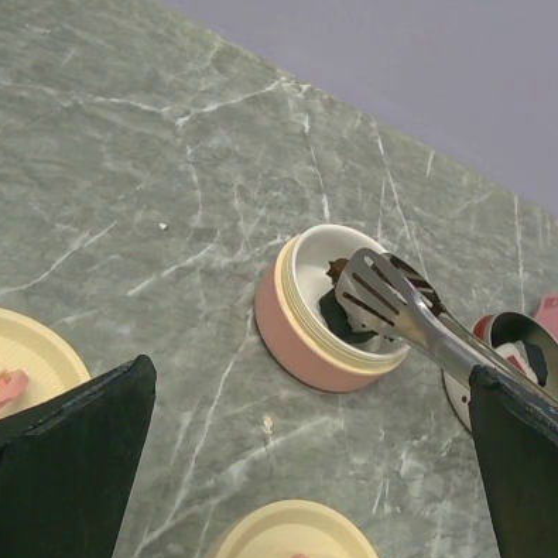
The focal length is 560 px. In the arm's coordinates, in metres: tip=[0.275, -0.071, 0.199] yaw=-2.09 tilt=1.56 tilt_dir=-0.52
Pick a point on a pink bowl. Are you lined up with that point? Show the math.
Pink bowl: pixel (294, 351)
Going straight down, the gripper lands at: (112, 542)
Offset right in the picture ~ 0.078 m
Offset up in the picture ~ 0.128 m
Picture right, in the arm's axes = (cos(yaw), sin(yaw)) = (cos(-2.09), sin(-2.09)) = (-0.496, -0.868)
Picture up, in the arm's axes = (-sin(yaw), cos(yaw)) = (0.868, -0.496)
Move = offset right * picture right + offset up * picture up = 0.078 * (-0.496, -0.868) + 0.128 * (0.868, -0.496) = (0.072, -0.131) m
Target = tip + move = (0.275, -0.071) + (0.072, -0.131) = (0.347, -0.202) m
Length of the move = sqrt(0.072**2 + (-0.131)**2) = 0.149 m
Lined up (within 0.02 m)? 0.149 >= 0.02, so no
